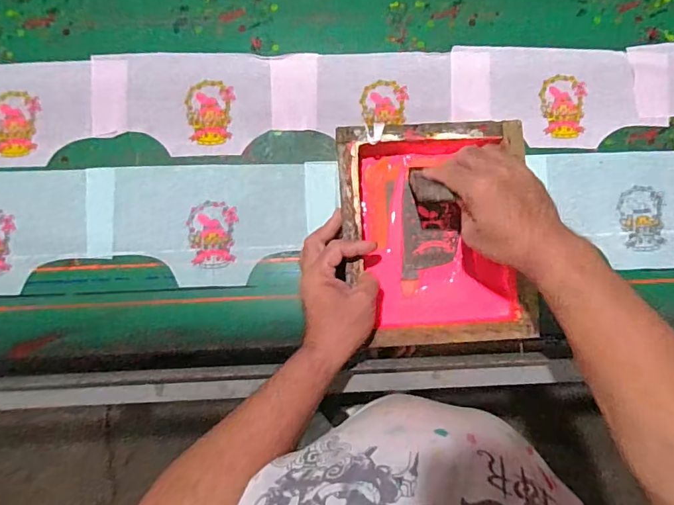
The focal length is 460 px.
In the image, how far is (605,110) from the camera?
58.7 cm

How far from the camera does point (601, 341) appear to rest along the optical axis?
1.241 ft

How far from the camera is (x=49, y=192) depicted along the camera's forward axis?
60.5 cm

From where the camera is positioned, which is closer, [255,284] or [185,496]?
[185,496]

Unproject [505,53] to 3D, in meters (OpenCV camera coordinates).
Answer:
(0.223, -0.262, 0.595)

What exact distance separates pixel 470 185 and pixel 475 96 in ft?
0.681

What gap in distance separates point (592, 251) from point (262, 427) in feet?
1.136

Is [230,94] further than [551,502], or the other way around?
[230,94]

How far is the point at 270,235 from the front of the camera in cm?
59.6

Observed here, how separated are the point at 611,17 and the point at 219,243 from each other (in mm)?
600

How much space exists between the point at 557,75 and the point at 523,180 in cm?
24.9

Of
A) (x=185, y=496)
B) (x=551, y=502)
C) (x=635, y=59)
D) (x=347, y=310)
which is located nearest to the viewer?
(x=551, y=502)

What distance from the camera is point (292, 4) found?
0.614m

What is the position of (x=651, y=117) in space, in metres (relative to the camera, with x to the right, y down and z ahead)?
(0.414, -0.178, 0.582)

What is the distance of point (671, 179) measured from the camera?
1.886ft

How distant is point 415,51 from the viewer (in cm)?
60.0

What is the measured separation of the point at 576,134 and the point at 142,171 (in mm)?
561

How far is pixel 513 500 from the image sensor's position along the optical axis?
341 mm

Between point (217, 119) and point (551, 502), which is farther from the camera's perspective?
point (217, 119)

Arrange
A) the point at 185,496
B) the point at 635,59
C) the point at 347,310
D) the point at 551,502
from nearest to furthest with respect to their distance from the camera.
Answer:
1. the point at 551,502
2. the point at 185,496
3. the point at 347,310
4. the point at 635,59

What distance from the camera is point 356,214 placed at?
55.4 cm

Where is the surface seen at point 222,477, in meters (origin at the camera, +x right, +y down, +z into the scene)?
(-0.098, 0.195, 0.412)

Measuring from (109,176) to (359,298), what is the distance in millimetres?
360
